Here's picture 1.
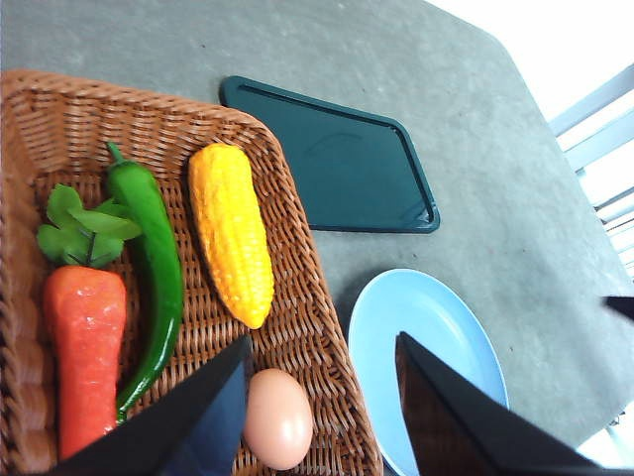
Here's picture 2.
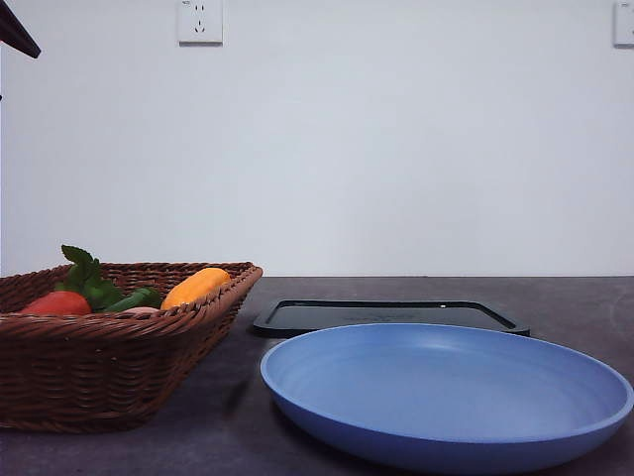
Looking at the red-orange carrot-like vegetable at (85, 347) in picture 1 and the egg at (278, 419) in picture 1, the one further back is the egg.
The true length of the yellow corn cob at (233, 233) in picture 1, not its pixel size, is 5 inches.
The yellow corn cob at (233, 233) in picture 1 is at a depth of 12 inches.
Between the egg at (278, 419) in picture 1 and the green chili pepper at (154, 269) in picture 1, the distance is 5 inches.
